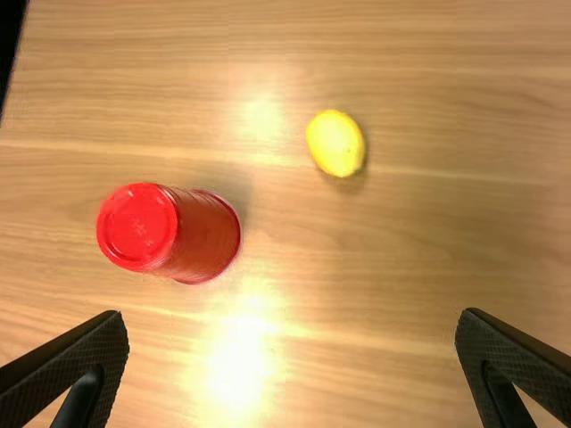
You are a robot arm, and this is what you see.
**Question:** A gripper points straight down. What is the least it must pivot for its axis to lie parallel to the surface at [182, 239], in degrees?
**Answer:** About 11°

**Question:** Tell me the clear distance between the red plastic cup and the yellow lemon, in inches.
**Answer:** About 3.6in

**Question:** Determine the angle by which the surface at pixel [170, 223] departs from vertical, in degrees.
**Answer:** About 87°

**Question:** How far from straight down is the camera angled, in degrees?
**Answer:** About 10°

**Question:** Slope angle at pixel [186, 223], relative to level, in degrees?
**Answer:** About 80°

